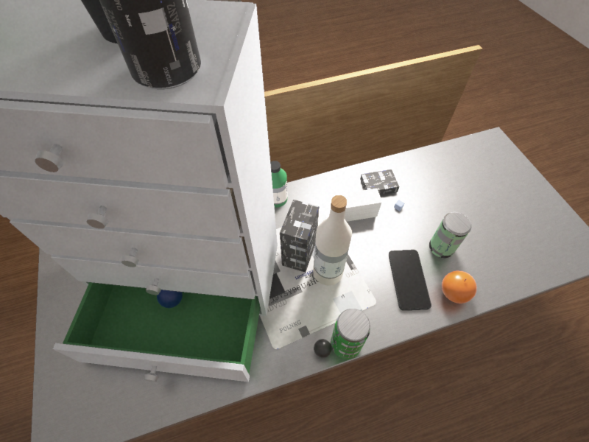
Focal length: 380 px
(1) Which one is less deep in the scene, the bottle seen at (x=278, y=184) or the jar seen at (x=350, y=333)?
Solution: the jar
(2) how much further back is the surface at (x=410, y=267) compared to the surface at (x=185, y=193)
Solution: approximately 465mm
(3) What's the distance from my viewpoint to the ball seen at (x=322, y=348)?
Solution: approximately 812mm
(4) Which has the lower depth value, the surface at (x=385, y=175) or the surface at (x=390, y=312)?
Solution: the surface at (x=390, y=312)
